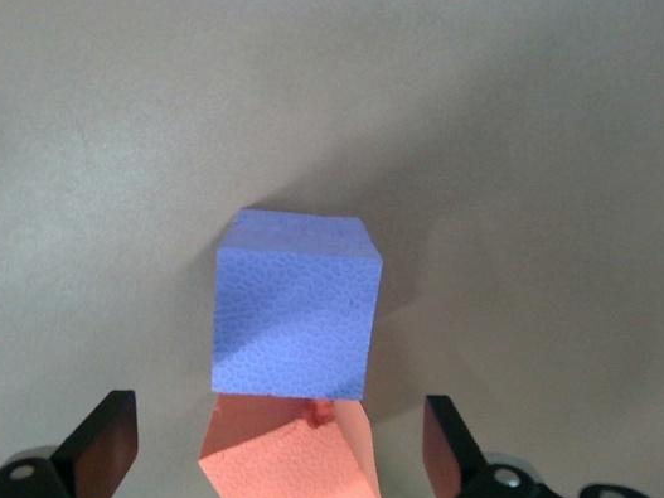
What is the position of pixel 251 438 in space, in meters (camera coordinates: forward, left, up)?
(0.200, 0.033, -0.077)

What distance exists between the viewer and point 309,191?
23.0 cm

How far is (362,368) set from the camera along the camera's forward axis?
0.617ft

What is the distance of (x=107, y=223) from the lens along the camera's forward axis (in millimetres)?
227

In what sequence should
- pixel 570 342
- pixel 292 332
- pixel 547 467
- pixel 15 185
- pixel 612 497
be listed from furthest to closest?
pixel 547 467
pixel 570 342
pixel 15 185
pixel 292 332
pixel 612 497

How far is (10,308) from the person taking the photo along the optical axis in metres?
0.235

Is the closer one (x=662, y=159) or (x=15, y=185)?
(x=15, y=185)

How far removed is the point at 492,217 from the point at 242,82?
13.5 centimetres

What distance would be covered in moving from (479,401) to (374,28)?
0.657ft

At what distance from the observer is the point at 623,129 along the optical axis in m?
0.234

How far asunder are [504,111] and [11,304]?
0.256 meters

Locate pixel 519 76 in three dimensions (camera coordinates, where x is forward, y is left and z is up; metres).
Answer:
(0.223, -0.085, 0.079)

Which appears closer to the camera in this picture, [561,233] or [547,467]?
[561,233]

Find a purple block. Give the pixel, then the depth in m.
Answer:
(297,308), 0.180 m

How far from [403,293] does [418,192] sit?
52 millimetres

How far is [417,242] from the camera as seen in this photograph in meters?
0.243

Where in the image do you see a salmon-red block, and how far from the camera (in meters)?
[296, 477], 0.203 meters

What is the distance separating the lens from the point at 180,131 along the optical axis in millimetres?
217

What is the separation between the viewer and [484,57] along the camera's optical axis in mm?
219
